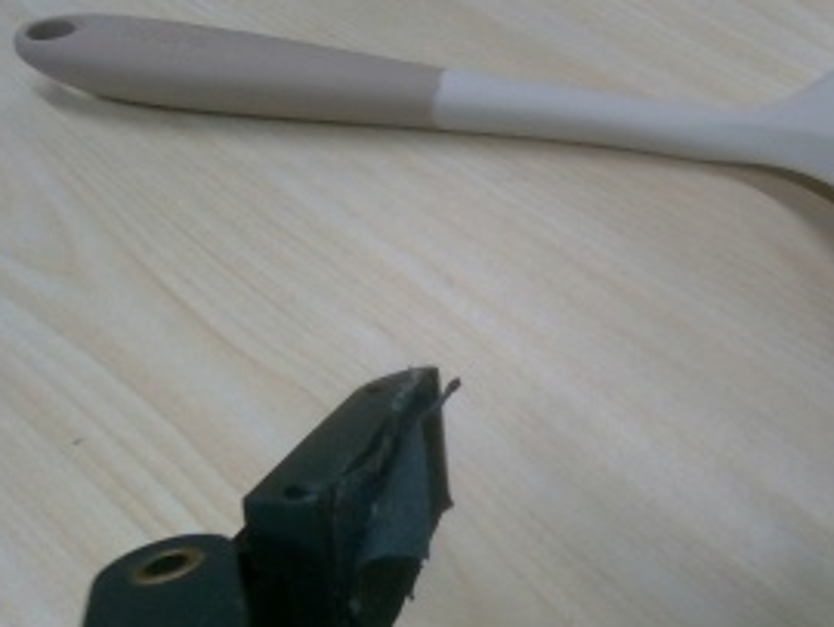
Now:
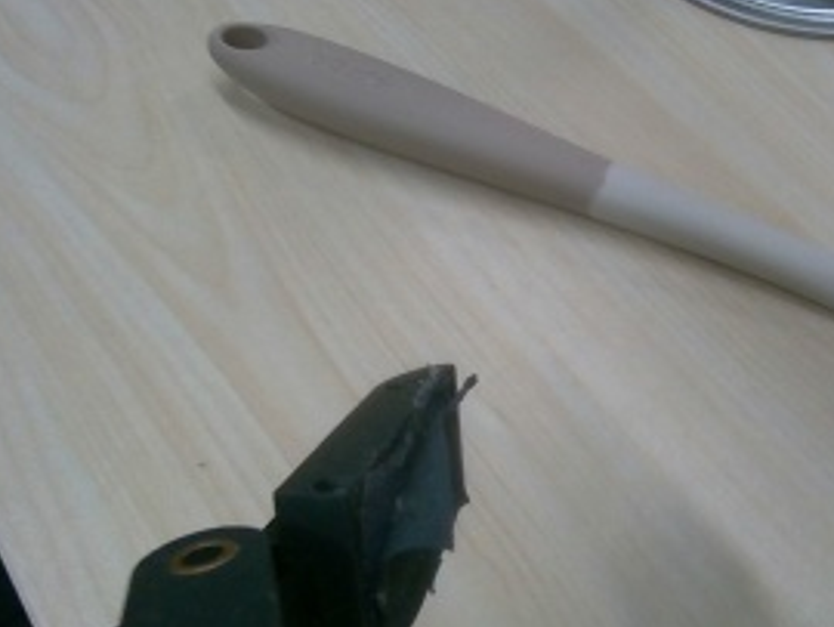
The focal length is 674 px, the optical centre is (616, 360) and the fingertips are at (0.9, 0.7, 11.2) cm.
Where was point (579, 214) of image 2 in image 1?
[427, 130]
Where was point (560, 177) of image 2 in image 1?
[396, 95]
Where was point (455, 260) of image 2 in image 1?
[311, 199]
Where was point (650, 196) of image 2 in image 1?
[487, 93]
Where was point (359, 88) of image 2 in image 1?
[176, 53]
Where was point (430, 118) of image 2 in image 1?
[254, 67]
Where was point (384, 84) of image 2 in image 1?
[200, 45]
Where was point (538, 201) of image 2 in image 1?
[383, 127]
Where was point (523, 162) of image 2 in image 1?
[356, 89]
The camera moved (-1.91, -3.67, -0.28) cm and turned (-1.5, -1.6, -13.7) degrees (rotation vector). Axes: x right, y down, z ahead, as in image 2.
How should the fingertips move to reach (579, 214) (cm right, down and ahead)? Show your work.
Match in image 1: (427, 130)
Lens distortion: small
With the camera's turn undone = (427, 130) rotated by (1.5, 1.6, 13.7) degrees = (507, 75)
Parallax in y = 75 - 214 = -139 px
Pixels from centre = 75 - 360 = -285 px
Depth = (focal length * move down - pixels from centre * move ahead) / parallax = (674 * (-3.67) - (-285) * (-0.28)) / (-139) = (-2473.58 - 79.8) / (-139) = -2553.38 / (-139) = 18.4 cm
Right of the camera = (x - centre x) * depth / focal length = (579 - 616) * 18.4 / 674 = -1.0 cm
Down from the camera = (y - centre y) * depth / focal length = (214 - 360) * 18.4 / 674 = -4.0 cm
Offset = (right, down, depth) - fingertips = (-1.0, -4.0, 18.4) - (0.9, 0.7, 11.2) = (-1.9, -4.7, 7.2) cm
Between the fingers? no
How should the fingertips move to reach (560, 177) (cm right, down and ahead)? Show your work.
Match in image 1: (396, 95)
Lens distortion: small
With the camera's turn undone = (396, 95) rotated by (1.5, 1.6, 13.7) degrees = (485, 34)
Parallax in y = 34 - 177 = -143 px
Pixels from centre = 34 - 360 = -326 px
Depth = (focal length * move down - pixels from centre * move ahead) / parallax = (674 * (-3.67) - (-326) * (-0.28)) / (-143) = (-2473.58 - 91.28) / (-143) = -2564.86 / (-143) = 17.9 cm
Right of the camera = (x - centre x) * depth / focal length = (560 - 616) * 17.9 / 674 = -1.5 cm
Down from the camera = (y - centre y) * depth / focal length = (177 - 360) * 17.9 / 674 = -4.9 cm
Offset = (right, down, depth) - fingertips = (-1.5, -4.9, 17.9) - (0.9, 0.7, 11.2) = (-2.4, -5.6, 6.7) cm
Between the fingers? no
